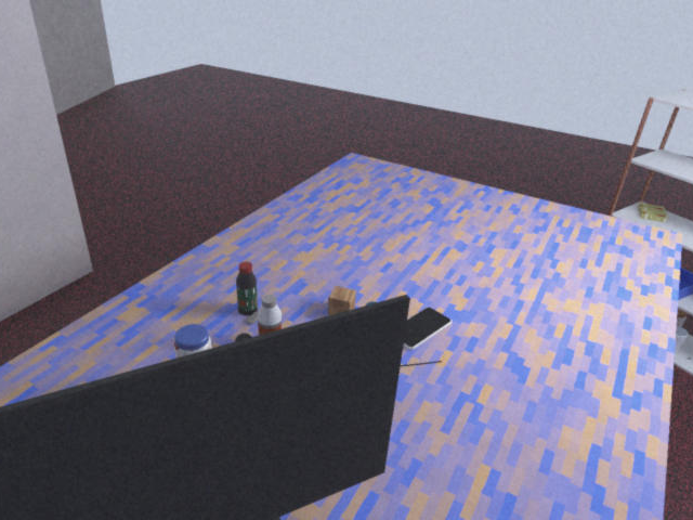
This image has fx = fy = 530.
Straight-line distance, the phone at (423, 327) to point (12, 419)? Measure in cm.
88.7 centimetres.

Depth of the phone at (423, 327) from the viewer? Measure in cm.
121.2 centimetres.

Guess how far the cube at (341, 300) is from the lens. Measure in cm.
120.9 centimetres.

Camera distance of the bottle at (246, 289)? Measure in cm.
118.3 centimetres.

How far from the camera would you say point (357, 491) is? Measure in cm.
86.0 centimetres.

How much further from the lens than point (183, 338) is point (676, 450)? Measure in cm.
101.1 centimetres.

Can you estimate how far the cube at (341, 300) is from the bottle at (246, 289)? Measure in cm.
21.6 centimetres.

